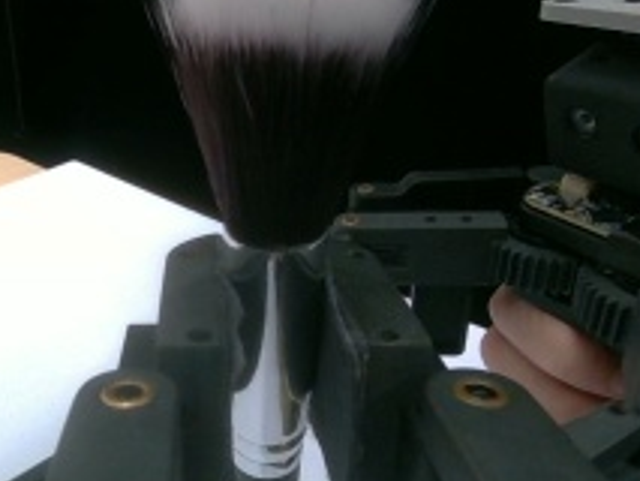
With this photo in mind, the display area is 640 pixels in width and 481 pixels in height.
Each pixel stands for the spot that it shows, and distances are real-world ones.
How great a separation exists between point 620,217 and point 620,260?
0.014m

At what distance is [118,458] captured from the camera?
0.058 metres

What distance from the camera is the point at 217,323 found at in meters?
0.077

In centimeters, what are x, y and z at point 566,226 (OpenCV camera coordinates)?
(6.7, -0.4, 19.6)

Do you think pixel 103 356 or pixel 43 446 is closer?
pixel 43 446

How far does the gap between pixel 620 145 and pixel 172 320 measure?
0.497ft

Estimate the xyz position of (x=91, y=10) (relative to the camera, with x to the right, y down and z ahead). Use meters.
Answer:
(-0.438, -0.444, 1.197)

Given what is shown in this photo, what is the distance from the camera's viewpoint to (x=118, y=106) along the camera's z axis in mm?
1258

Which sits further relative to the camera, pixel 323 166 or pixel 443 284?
pixel 443 284

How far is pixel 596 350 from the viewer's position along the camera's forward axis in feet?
0.641

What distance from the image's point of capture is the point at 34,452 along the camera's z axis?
0.277 meters

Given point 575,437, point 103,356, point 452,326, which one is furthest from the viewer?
point 103,356

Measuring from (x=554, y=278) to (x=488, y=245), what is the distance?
0.020m

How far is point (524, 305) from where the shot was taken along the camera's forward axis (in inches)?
8.25

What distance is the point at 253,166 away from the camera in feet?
0.268

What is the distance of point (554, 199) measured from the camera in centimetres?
20.6

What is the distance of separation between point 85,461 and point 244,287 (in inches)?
1.34

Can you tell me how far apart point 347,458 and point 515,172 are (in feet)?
0.542

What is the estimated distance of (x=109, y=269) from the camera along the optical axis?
42.5 centimetres

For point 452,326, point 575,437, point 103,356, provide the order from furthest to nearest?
1. point 103,356
2. point 452,326
3. point 575,437

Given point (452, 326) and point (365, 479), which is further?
point (452, 326)

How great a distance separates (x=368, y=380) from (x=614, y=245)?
0.133 m

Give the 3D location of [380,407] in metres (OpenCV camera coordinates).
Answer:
(0.006, 0.019, 0.076)
